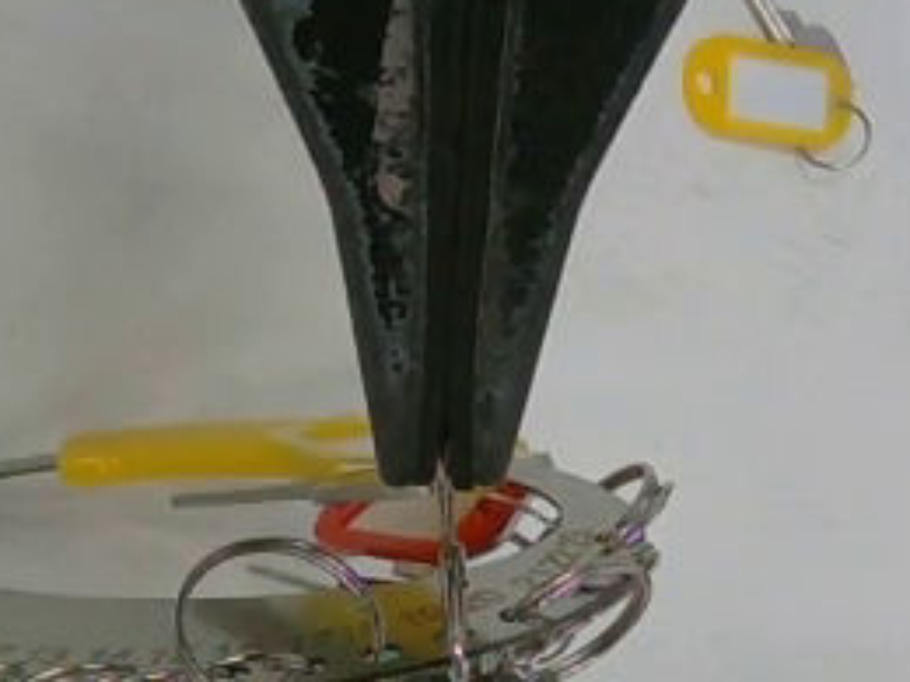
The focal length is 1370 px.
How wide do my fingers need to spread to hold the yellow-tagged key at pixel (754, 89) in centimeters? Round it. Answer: Around 2 cm.
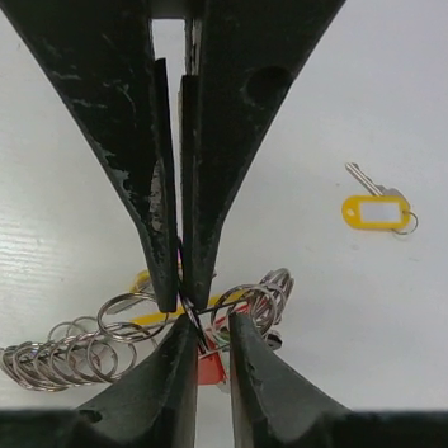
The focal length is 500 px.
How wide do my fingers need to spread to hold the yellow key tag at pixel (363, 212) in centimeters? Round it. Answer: Around 2 cm.
